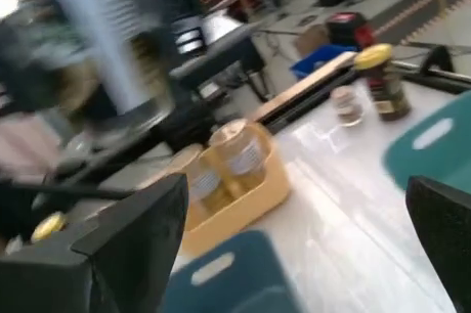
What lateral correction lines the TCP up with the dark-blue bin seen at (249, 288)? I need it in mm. Maybe 32mm left.
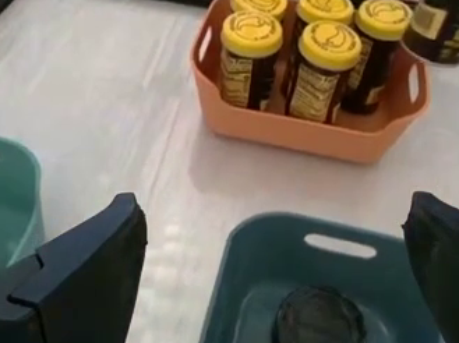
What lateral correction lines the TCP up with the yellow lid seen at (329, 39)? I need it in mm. Maybe 67mm right.
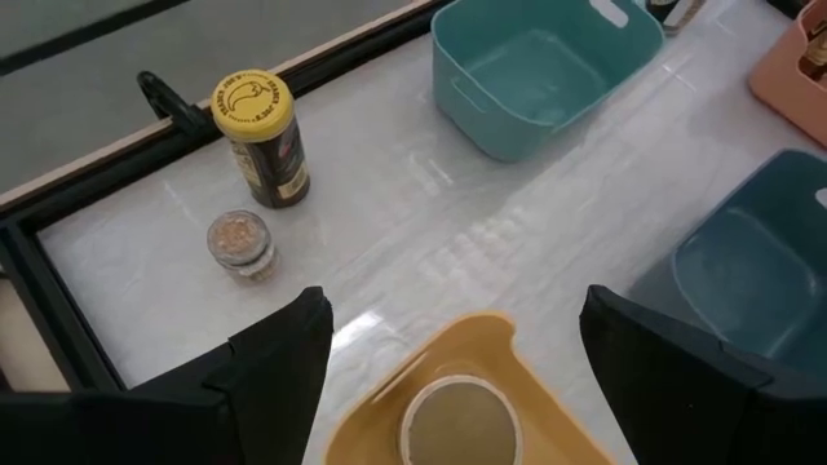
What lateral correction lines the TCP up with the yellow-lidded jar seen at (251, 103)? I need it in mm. Maybe 115mm left.
